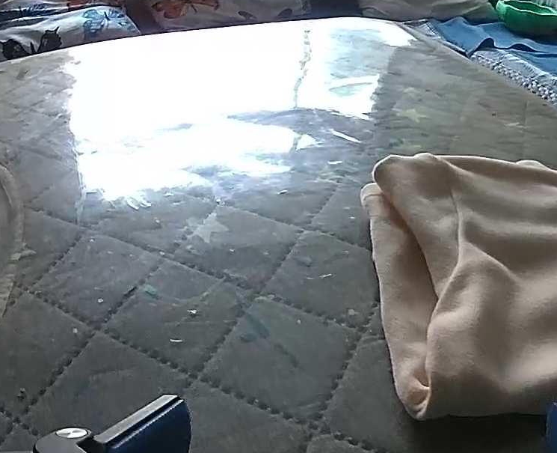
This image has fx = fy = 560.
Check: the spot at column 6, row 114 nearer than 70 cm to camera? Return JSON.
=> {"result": true}
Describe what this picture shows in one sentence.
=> A folded piece of peach-beige cloth lies on a grey quilted surface with a shiny, clear-looking covering that reflects bright light, with patterned fabrics and a green object in the background and parts of a blue gripper at the bottom edge.
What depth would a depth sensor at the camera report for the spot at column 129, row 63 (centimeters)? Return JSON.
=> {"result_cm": 51}
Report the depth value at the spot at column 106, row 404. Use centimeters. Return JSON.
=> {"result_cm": 19}
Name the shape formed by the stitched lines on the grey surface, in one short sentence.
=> The stitched lines form diamonds.
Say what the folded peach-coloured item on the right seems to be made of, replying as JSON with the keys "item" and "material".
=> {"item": "folded peach-coloured item", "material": "soft fabric"}
